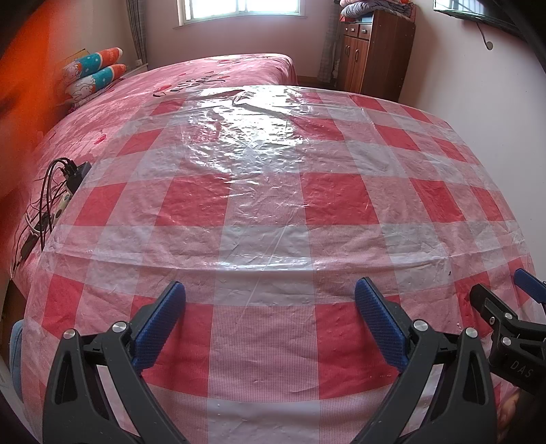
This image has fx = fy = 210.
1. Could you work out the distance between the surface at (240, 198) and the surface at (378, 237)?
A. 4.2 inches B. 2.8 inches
A
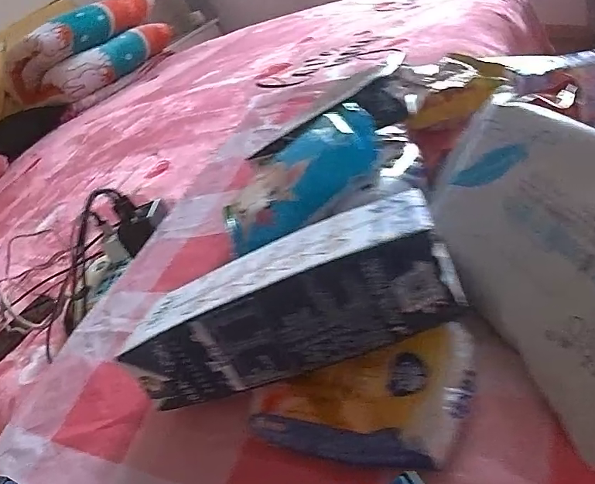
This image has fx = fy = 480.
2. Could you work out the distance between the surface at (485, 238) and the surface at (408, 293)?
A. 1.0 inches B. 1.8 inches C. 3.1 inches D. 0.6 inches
B
